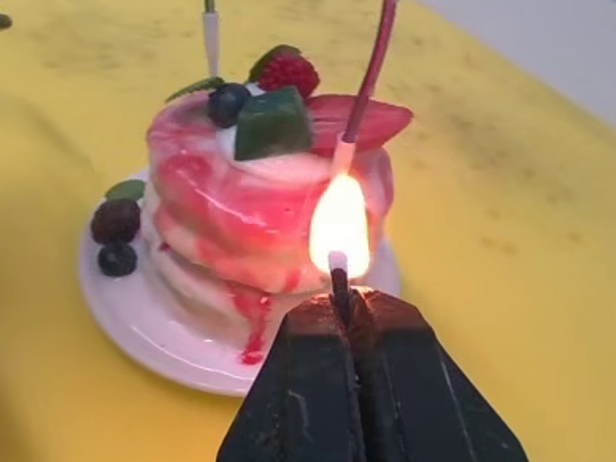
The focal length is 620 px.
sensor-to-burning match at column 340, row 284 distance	0.11 m.
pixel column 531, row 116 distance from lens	0.42 m.
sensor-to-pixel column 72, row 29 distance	0.36 m.
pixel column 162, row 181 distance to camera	0.20 m.
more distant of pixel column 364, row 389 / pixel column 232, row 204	Pixel column 232, row 204.
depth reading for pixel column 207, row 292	0.20 m.
